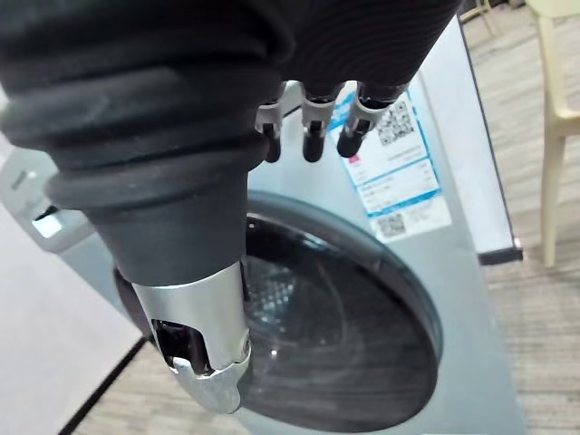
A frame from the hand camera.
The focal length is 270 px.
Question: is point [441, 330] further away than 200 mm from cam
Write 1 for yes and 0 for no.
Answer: 1

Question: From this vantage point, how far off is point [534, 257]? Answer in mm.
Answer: 734

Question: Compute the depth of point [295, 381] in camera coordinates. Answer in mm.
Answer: 364

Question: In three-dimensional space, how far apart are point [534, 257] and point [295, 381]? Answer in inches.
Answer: 29.9

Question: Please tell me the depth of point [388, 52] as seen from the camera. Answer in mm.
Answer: 71

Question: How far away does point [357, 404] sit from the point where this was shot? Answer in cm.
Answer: 34.2

